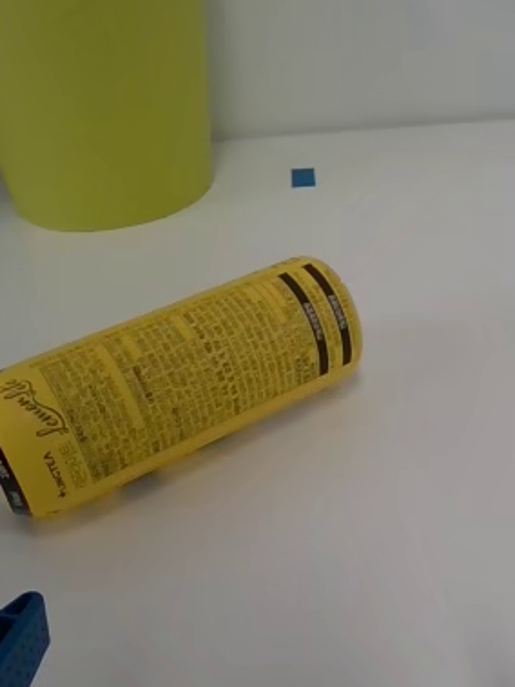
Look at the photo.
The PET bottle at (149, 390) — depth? It's roughly 28.6 cm from the lens.
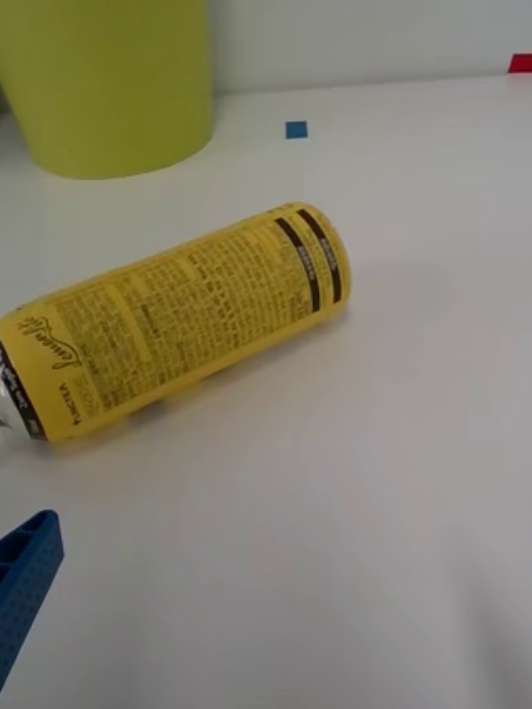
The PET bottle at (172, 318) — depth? It's roughly 28.8 cm from the lens.
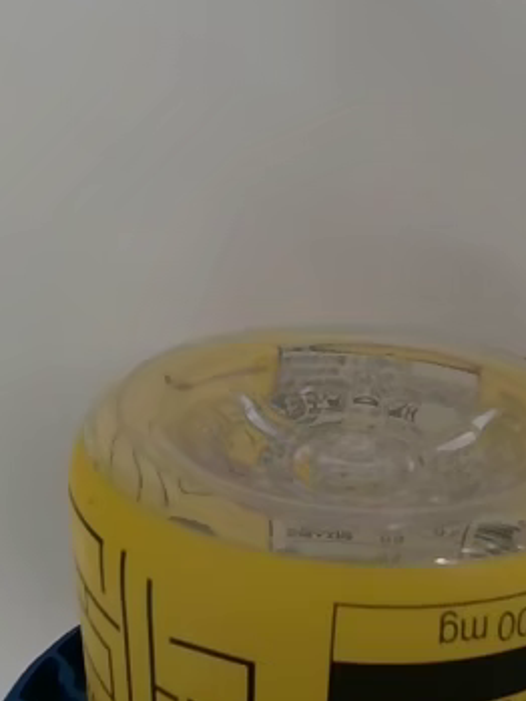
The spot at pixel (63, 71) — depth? It's roughly 14.0 cm from the lens.
